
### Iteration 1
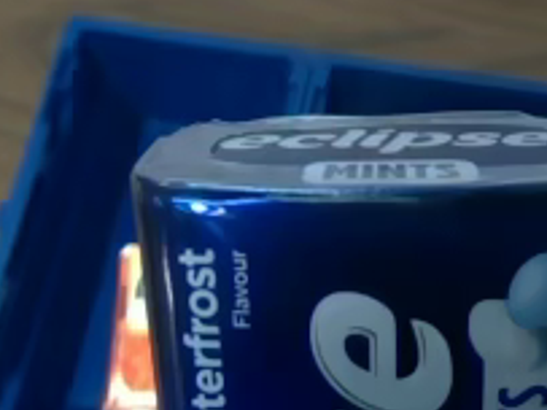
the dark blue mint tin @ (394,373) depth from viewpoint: 6.6cm.
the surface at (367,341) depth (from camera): 6.5cm.
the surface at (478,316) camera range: 6.4cm.

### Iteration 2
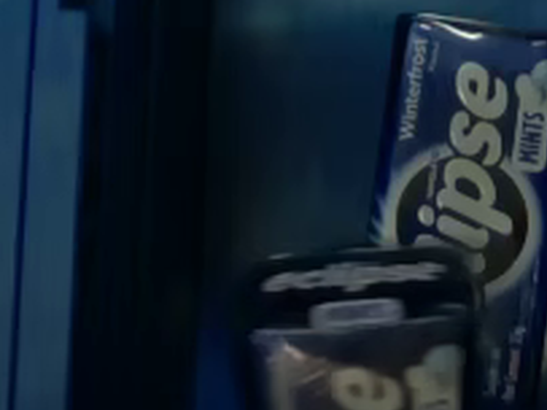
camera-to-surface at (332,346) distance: 14.5cm.

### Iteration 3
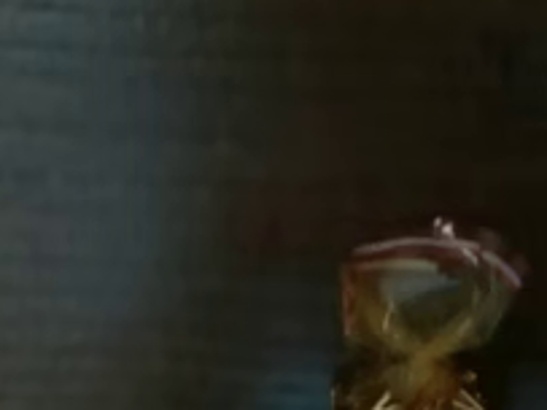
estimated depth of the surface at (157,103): 9.1cm.
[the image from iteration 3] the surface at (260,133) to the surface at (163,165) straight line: 1.1cm.
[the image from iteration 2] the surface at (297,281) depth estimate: 15.2cm.

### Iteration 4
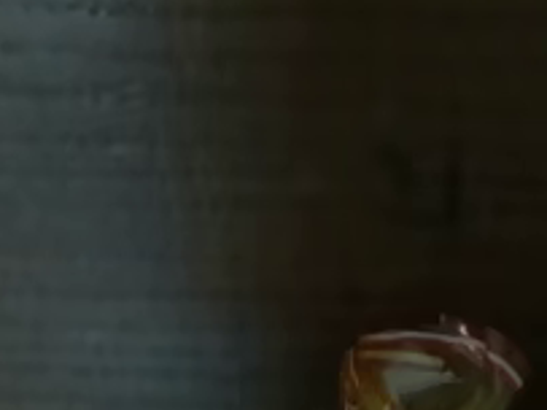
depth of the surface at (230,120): 8.8cm.
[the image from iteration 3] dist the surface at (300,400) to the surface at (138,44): 4.3cm.
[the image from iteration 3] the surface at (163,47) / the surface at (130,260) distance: 2.4cm.

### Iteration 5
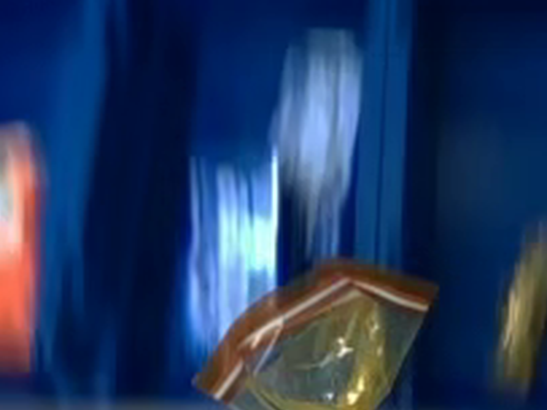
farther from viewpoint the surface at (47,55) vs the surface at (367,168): The surface at (47,55).
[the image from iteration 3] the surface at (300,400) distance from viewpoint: 10.2cm.
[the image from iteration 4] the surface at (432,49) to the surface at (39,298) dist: 4.9cm.
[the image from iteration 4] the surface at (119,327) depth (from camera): 9.9cm.
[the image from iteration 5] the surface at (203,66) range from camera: 38.3cm.
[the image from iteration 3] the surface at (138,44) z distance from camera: 8.9cm.
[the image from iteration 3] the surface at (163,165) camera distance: 9.3cm.
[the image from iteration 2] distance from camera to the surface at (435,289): 14.8cm.
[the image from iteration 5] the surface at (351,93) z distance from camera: 34.3cm.
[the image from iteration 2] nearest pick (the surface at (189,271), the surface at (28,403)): The surface at (28,403).
